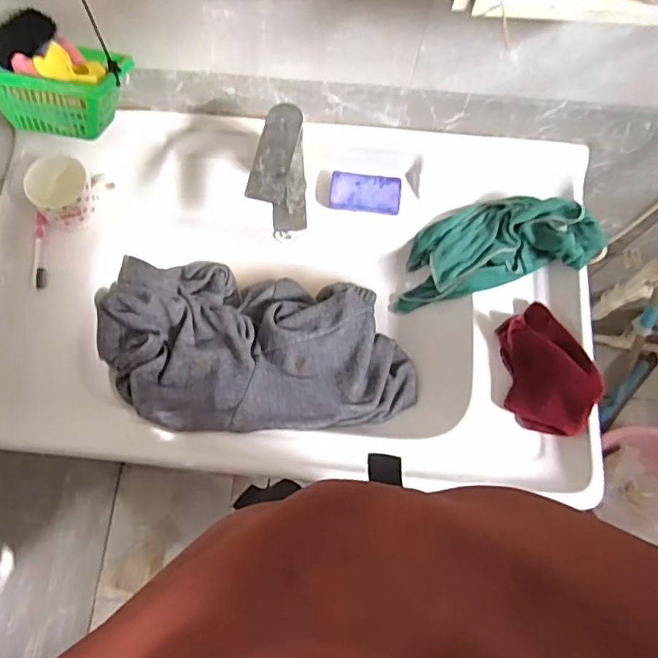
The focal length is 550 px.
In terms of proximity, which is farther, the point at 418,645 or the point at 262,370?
the point at 262,370

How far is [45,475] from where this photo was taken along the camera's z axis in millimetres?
974

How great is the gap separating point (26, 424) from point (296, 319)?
0.369 metres

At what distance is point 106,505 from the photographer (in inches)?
51.78

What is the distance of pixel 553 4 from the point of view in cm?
46.3

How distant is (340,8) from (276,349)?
42.5 centimetres

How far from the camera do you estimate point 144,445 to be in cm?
67.0

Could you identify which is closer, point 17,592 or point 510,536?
point 510,536

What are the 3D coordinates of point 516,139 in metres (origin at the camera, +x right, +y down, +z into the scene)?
(0.259, -0.265, 0.772)

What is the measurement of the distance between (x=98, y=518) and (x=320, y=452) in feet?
2.770

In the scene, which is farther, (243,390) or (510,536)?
(243,390)

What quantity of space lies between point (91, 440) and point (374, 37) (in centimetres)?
58.5

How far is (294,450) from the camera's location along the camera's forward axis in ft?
2.221

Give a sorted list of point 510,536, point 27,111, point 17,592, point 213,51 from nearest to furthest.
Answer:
point 510,536, point 27,111, point 213,51, point 17,592

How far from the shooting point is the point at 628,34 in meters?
0.595

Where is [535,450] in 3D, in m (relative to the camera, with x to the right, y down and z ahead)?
(0.253, 0.148, 0.706)

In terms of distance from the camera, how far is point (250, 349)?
77.1 cm

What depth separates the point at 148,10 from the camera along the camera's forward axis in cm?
60.7

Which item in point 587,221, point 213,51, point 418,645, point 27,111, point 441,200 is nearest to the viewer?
point 418,645

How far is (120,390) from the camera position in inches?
28.72

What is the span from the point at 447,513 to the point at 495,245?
0.504 meters

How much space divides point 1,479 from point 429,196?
0.771 m

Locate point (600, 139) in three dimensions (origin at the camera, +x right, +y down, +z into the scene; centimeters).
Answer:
(37.0, -26.2, 76.6)
